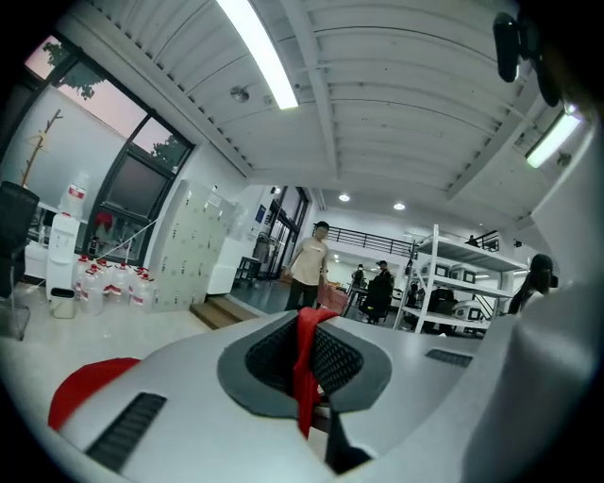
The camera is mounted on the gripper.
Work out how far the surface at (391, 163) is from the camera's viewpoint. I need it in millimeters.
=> 1621 millimeters
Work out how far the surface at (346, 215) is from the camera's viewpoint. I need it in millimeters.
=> 5868 millimeters
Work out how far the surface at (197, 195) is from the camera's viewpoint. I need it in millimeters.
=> 1589 millimeters
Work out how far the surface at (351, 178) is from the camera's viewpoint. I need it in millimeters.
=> 2084 millimeters
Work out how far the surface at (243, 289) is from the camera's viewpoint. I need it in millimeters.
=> 3012 millimeters
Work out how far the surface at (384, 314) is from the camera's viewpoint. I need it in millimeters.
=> 2196 millimeters
